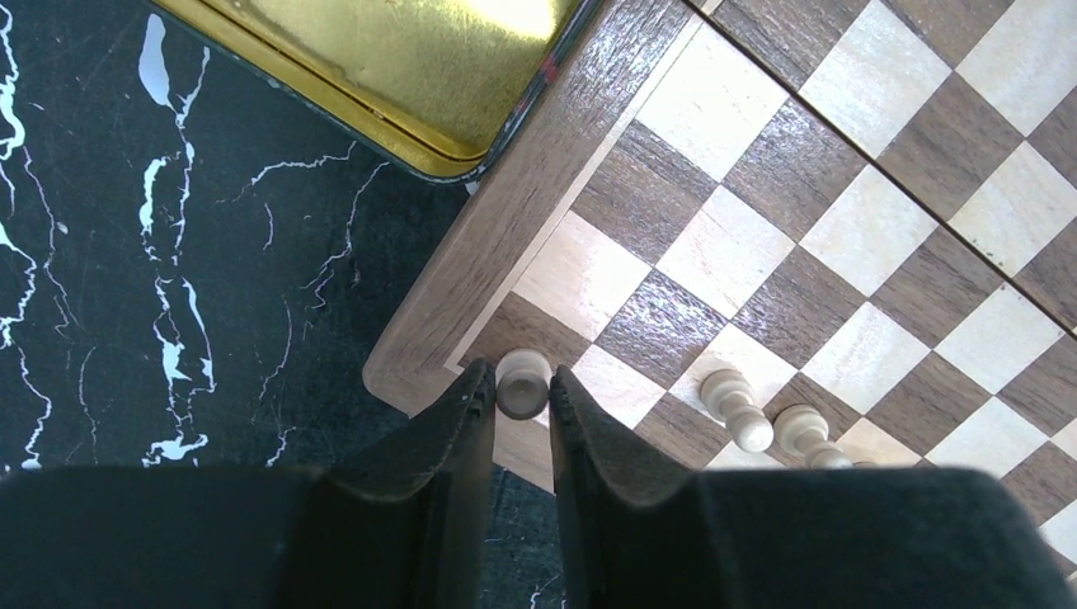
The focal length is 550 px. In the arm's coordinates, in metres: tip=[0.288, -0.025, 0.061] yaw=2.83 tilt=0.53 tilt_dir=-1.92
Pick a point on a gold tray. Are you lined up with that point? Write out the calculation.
Gold tray: pixel (428, 70)
Where the gripper would land: (520, 375)
Gap right in the picture ~ -0.026 m
Gap up in the picture ~ 0.079 m
Picture right, in the arm's axes = (cos(yaw), sin(yaw)) = (cos(2.83), sin(2.83)) = (-0.952, 0.307)
Picture up, in the arm's axes = (-sin(yaw), cos(yaw)) = (-0.307, -0.952)
Move = gap right * picture right + gap up * picture up = -0.026 * (-0.952, 0.307) + 0.079 * (-0.307, -0.952) = (0.000, -0.083) m
Target = tip + move = (0.288, -0.025) + (0.000, -0.083) = (0.288, -0.108) m
Length of the move = sqrt(0.000**2 + (-0.083)**2) = 0.083 m
Lined up (within 0.02 m)? 0.083 >= 0.02, so no
